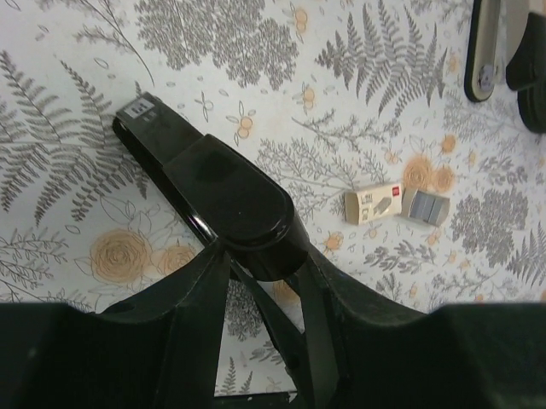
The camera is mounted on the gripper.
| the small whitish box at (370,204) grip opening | 3.1 centimeters |
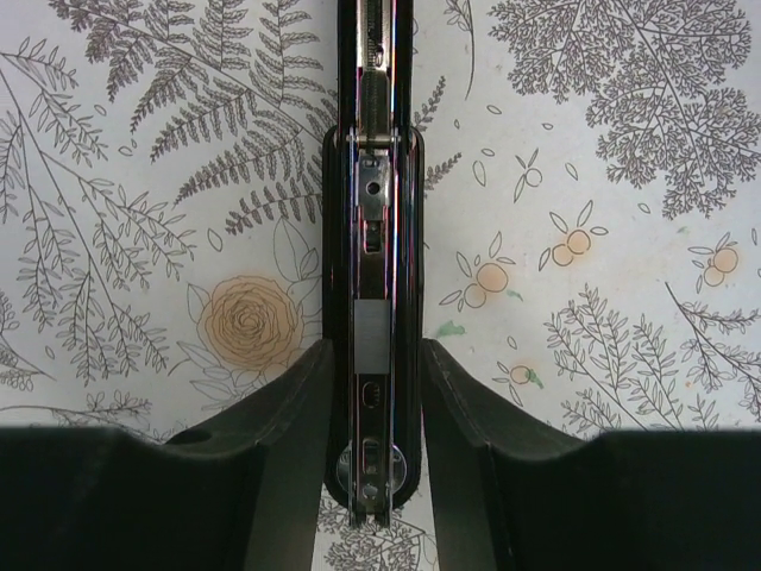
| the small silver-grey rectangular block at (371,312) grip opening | 1.2 centimeters |
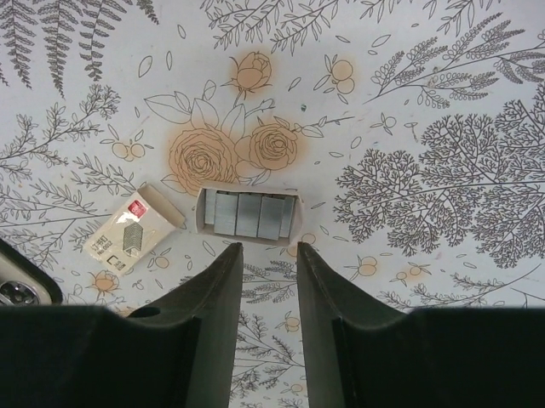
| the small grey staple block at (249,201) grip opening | 1.2 centimeters |
